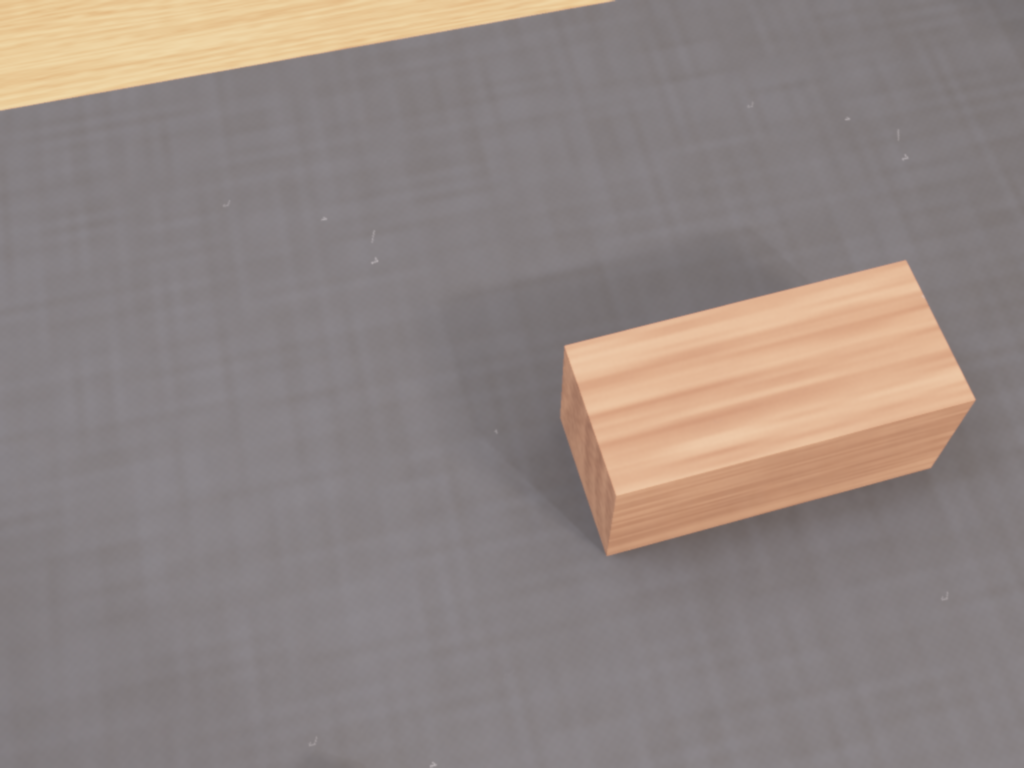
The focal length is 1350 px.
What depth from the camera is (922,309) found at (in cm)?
32.0

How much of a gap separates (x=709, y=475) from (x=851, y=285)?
2.39 inches

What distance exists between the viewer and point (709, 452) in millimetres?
303

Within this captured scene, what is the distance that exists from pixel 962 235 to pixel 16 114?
274 mm

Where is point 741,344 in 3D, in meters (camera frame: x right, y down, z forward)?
(0.054, -0.009, 0.316)

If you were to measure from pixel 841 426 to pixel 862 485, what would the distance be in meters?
0.040

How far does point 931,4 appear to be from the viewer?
0.414m

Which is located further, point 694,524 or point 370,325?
point 370,325

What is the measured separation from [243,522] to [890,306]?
0.166 metres

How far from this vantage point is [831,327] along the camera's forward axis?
0.318 meters

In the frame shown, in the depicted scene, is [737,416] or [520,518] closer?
[737,416]

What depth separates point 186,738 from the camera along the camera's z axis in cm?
31.1

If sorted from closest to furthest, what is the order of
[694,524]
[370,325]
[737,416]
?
1. [737,416]
2. [694,524]
3. [370,325]

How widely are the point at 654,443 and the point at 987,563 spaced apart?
0.093m

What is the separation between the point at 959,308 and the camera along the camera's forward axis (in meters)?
0.364

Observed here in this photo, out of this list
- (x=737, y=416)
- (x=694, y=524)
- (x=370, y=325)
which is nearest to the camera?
(x=737, y=416)

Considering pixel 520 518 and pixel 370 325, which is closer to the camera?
pixel 520 518

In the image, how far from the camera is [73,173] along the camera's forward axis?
0.386 m

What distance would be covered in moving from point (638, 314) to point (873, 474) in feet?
0.246

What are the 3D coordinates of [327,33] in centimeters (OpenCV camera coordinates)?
(-22.5, -42.7, 164.7)

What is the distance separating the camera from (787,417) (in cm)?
30.7

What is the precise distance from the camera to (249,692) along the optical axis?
316 millimetres

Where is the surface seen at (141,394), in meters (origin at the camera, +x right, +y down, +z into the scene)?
(-0.097, 0.003, 0.353)
